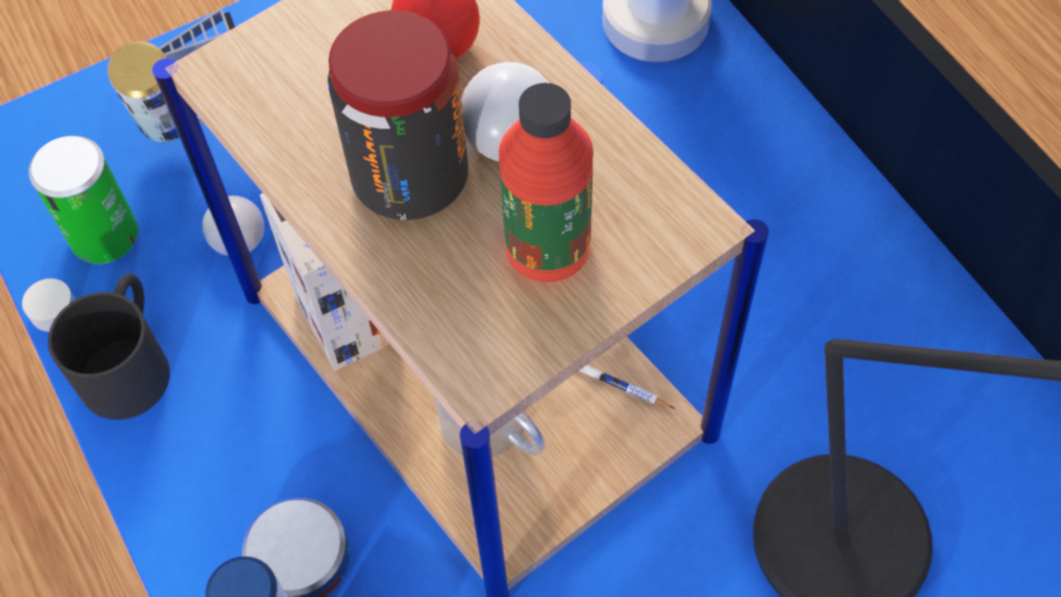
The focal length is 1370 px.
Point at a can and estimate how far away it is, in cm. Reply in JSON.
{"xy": [84, 199], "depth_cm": 120.9}
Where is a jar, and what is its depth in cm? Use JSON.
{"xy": [399, 114], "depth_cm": 82.0}
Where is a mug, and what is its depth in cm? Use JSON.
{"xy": [104, 346], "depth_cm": 125.2}
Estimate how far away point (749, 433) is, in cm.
120.0
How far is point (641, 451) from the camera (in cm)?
117.5
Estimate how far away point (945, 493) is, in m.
1.168
